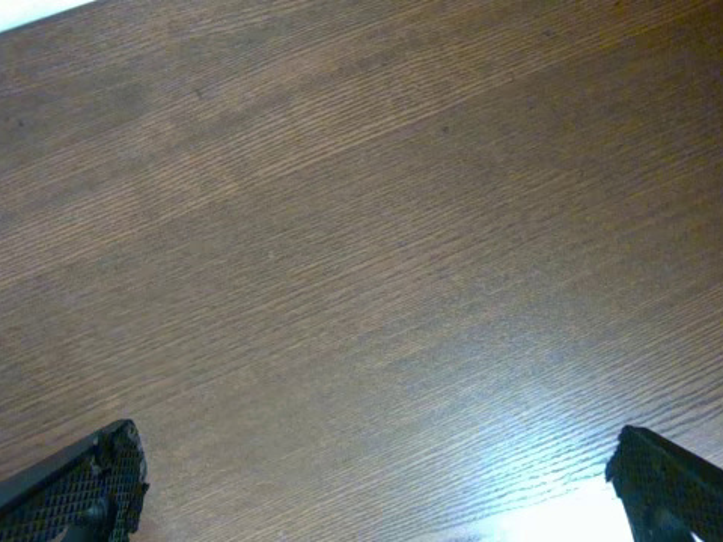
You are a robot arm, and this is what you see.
Query: What distance is the point at [518, 496] from the camera at?
[A] 534 mm [B] 321 mm
Result: [B]
Query: At what distance from the camera does the point at [701, 392] appear?
[A] 332 mm [B] 755 mm [C] 500 mm [D] 1140 mm
Result: [A]
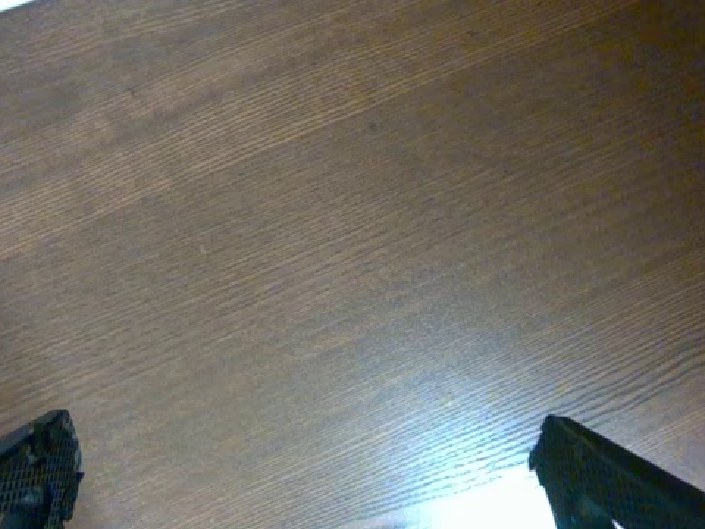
Query: What distance is the point at [179, 34] from the camera at?
[A] 313 mm [B] 1107 mm [C] 589 mm [D] 2080 mm
Result: [A]
Query: At what distance from the camera does the point at [382, 415] appear?
[A] 327 mm [B] 212 mm
Result: [A]
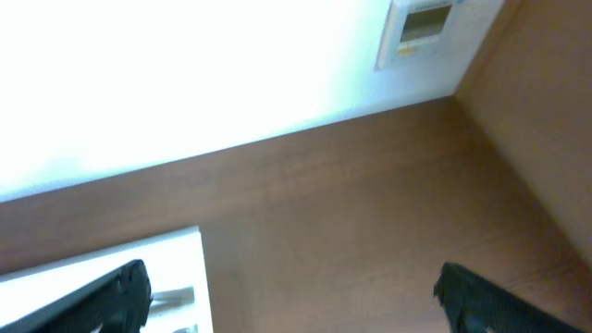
Query: What distance is the point at [307, 37] from the camera at?
[A] 477 mm [B] 805 mm
Result: [A]
Query: At what distance from the camera does the point at [452, 25] appear?
[A] 253 mm [B] 530 mm [C] 768 mm [D] 366 mm
Result: [B]
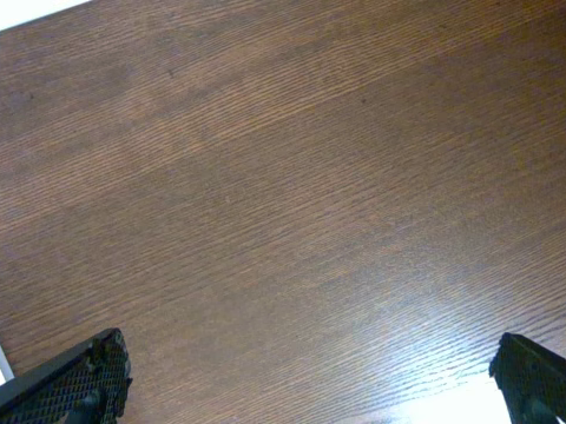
Query: What distance is the point at [335, 173] from the camera at?
[A] 987 mm [B] 1722 mm [C] 566 mm [D] 324 mm
Result: [D]
Query: At what distance from the camera does the point at [534, 307] appear?
[A] 322 mm [B] 167 mm [C] 619 mm [D] 1190 mm
Result: [A]
